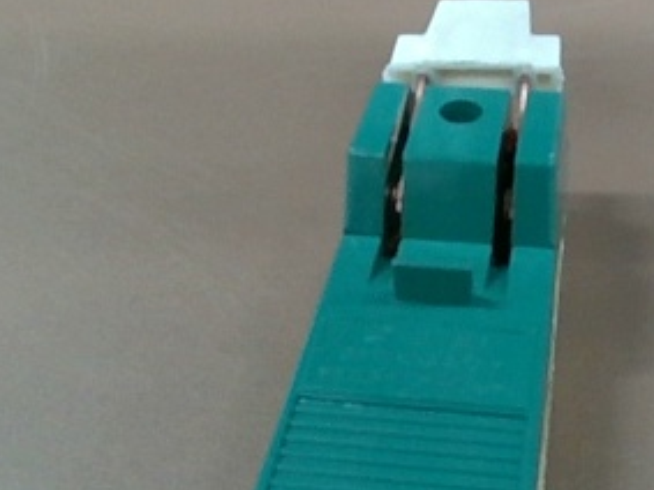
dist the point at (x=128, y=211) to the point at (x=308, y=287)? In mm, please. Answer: ~61 mm.
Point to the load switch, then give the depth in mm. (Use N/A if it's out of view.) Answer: (x=428, y=389), 150 mm
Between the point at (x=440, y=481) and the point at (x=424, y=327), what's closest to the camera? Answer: The point at (x=440, y=481).
